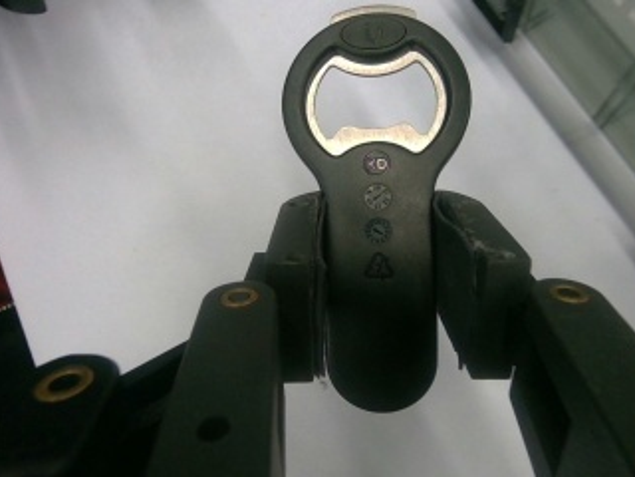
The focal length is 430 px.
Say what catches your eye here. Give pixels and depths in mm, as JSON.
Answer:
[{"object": "black bottle opener", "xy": [378, 229], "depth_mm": 91}]

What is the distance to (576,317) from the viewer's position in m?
0.064

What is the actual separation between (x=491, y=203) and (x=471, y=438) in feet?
0.278

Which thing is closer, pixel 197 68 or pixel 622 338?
pixel 622 338

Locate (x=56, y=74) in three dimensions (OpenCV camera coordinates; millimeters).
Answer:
(-137, -87, 236)

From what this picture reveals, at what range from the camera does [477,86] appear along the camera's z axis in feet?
0.554

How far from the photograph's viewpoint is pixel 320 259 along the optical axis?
8.3cm

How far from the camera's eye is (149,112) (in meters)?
0.214

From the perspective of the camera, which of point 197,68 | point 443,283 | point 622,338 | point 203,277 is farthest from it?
point 197,68

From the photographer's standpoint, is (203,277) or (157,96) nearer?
(203,277)

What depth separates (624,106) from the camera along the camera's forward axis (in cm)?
13.0

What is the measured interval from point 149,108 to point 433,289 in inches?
7.02

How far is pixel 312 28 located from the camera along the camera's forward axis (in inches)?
7.71

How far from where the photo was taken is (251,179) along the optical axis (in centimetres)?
19.1

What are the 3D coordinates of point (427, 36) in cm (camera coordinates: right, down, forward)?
(2.4, -4.3, 9.0)

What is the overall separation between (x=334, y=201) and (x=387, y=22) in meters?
0.040

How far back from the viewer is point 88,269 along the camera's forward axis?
0.683ft

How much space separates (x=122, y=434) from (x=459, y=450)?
0.124 metres
